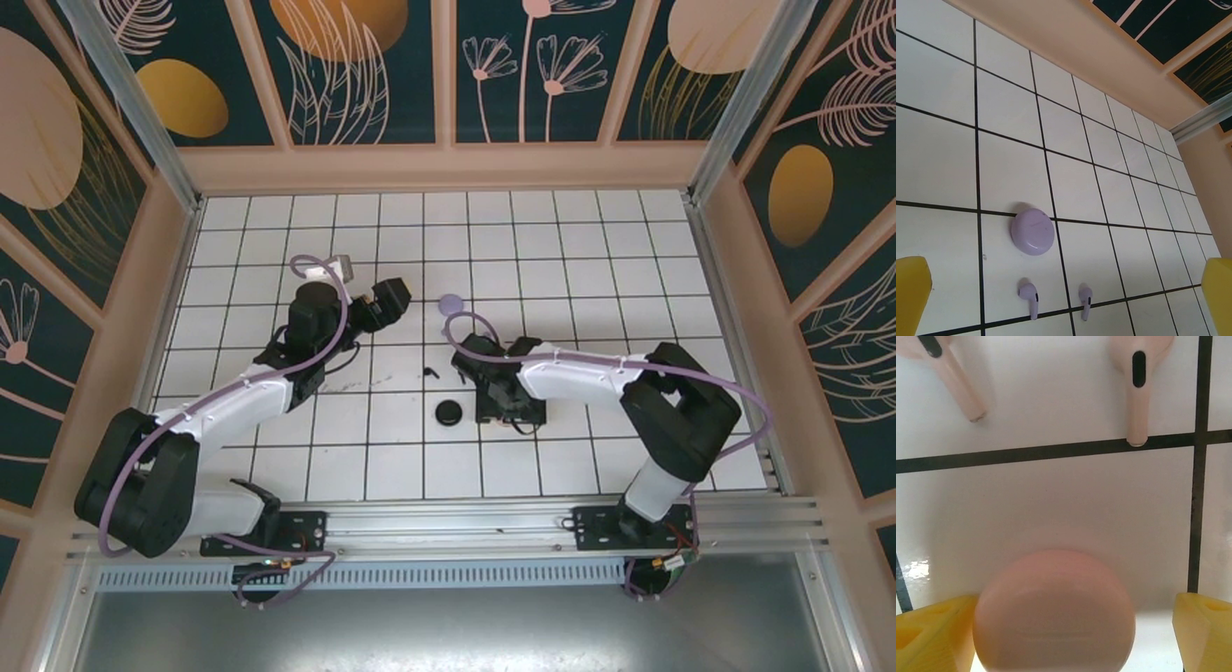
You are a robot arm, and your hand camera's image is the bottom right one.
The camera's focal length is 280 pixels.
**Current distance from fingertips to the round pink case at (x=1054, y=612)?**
1.7 cm

